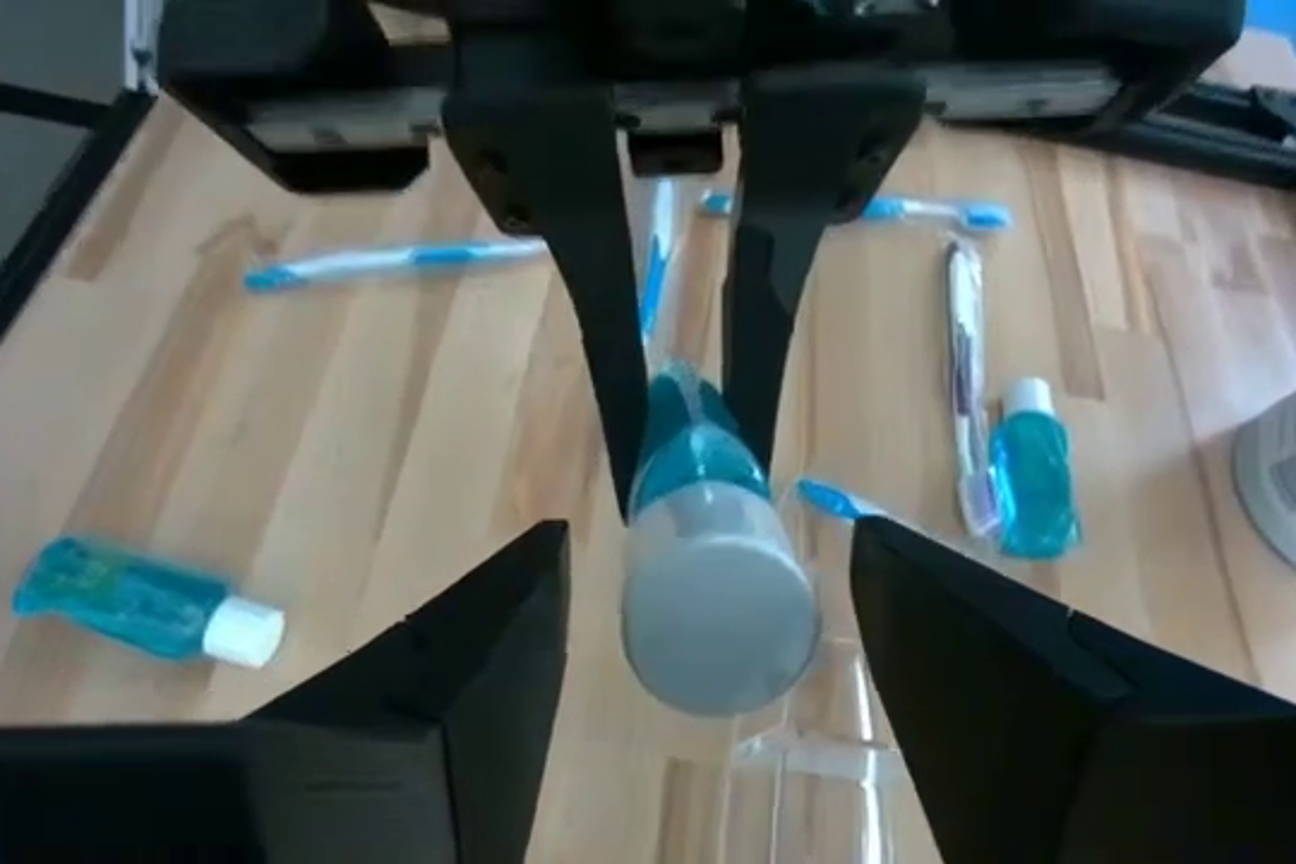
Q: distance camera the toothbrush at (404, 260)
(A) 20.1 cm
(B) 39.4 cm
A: B
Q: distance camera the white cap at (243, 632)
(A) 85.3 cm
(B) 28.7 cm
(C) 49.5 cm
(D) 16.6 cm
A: B
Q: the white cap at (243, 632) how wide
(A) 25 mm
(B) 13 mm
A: A
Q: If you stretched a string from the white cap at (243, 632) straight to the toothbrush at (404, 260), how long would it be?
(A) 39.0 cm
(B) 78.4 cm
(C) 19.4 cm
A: C
